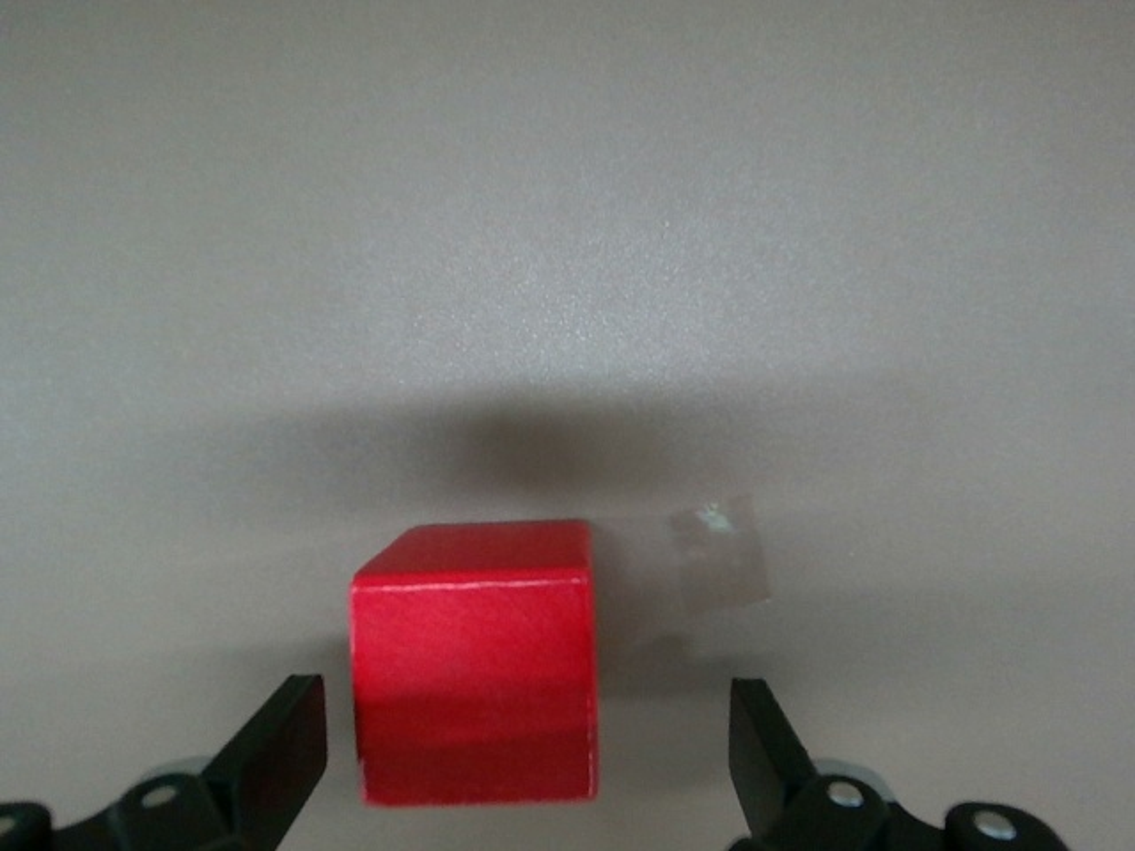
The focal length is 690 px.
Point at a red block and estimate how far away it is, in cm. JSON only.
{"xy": [470, 616], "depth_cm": 13.0}
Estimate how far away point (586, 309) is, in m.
0.176
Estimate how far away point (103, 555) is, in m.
0.180
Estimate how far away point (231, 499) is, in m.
0.179
